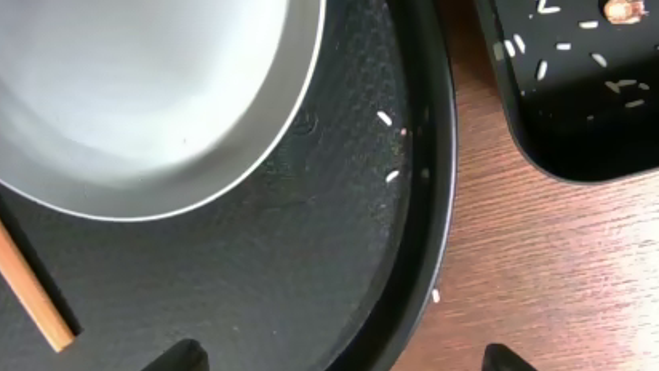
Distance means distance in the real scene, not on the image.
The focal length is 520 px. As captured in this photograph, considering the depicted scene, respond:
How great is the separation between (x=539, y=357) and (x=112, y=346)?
0.687 ft

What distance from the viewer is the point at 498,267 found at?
0.222 metres

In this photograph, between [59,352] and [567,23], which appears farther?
[59,352]

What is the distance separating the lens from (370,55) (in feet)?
0.645

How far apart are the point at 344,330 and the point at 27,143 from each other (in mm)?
165

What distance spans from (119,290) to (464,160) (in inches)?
6.91

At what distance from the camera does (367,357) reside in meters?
0.231

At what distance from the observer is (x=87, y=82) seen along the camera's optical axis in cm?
22.1

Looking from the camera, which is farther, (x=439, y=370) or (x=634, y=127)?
(x=439, y=370)

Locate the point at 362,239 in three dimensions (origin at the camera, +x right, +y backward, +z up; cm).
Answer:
(1.4, -22.3, -2.3)

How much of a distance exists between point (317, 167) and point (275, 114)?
2.8 cm

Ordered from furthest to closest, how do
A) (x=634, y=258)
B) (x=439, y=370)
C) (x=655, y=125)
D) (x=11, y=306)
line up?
(x=11, y=306), (x=439, y=370), (x=634, y=258), (x=655, y=125)

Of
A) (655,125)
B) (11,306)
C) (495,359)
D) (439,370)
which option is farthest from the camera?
(11,306)

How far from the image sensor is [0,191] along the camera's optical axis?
24.9 cm

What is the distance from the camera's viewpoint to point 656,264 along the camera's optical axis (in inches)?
8.23

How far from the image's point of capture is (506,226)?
0.215 meters

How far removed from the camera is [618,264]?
212 millimetres

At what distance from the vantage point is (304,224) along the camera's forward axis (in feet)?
0.741

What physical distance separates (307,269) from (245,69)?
0.091m

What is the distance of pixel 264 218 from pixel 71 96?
0.099 metres

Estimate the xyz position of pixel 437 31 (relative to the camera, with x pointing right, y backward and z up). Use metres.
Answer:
(0.036, -0.174, 0.052)

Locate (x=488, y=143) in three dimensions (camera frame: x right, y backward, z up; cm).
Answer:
(6.3, -20.4, 1.7)

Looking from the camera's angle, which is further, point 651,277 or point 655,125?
point 651,277
